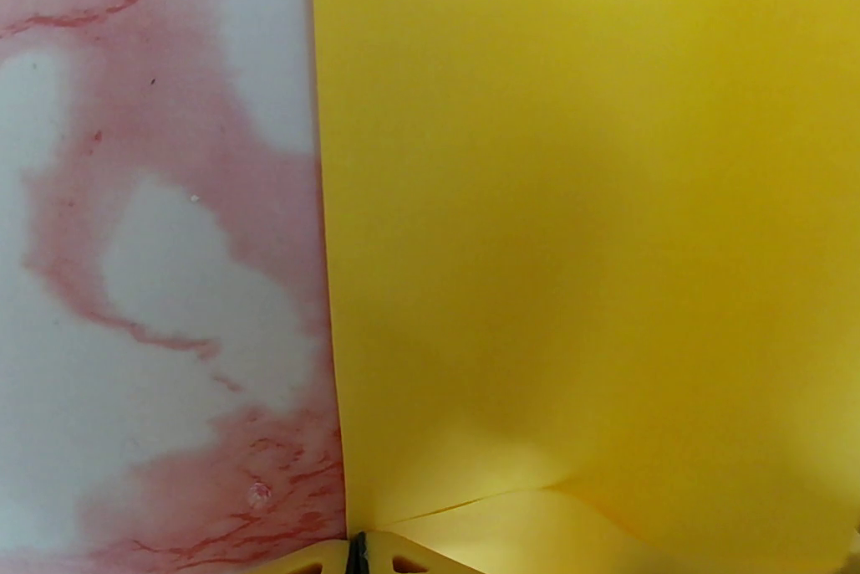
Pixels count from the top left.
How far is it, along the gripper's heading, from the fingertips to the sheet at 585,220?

1.4 cm

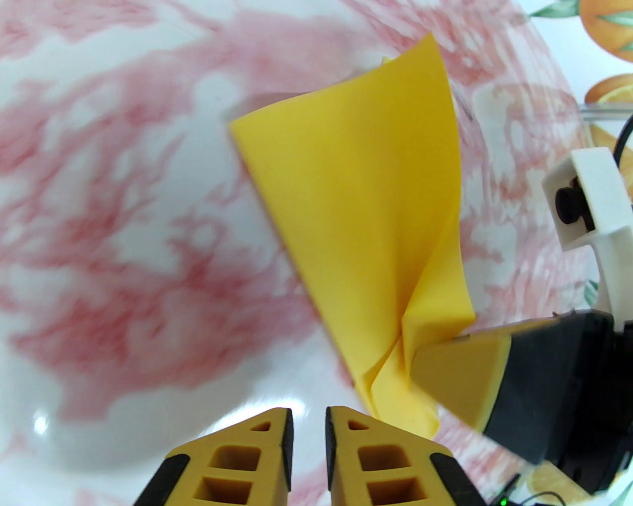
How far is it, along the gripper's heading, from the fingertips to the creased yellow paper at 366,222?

4.8 cm

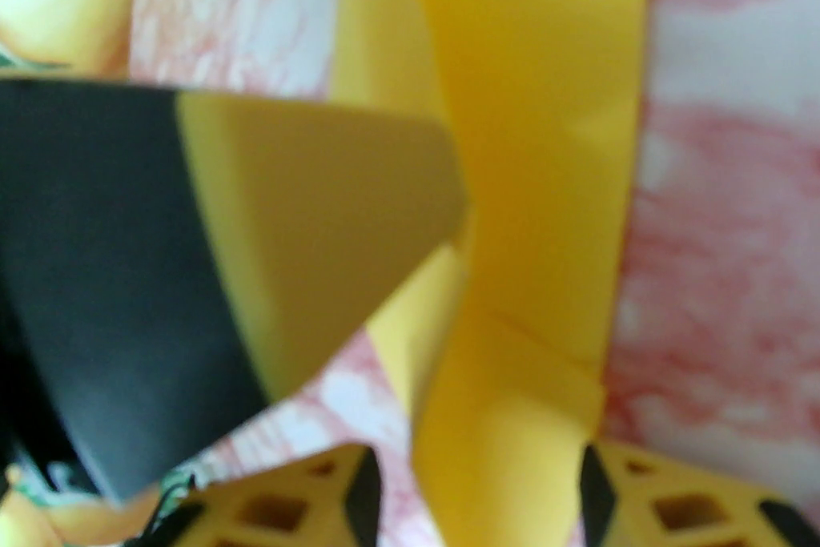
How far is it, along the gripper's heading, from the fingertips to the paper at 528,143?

3.4 cm

